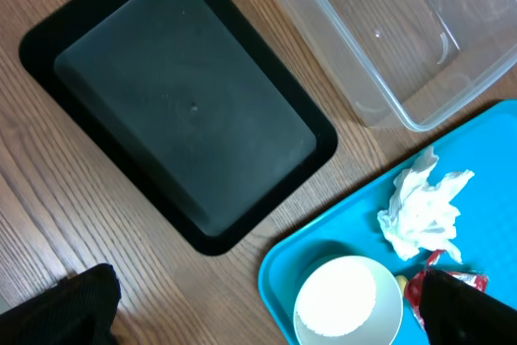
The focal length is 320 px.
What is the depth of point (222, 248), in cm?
35.0
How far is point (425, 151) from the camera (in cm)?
35.8
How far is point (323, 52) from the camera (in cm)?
35.7
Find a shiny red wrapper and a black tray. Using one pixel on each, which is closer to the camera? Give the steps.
Shiny red wrapper: pixel (414, 282), depth: about 38.4 cm
Black tray: pixel (167, 79), depth: about 33.9 cm
Compare the depths: 33.9 < 38.4
Answer: black tray
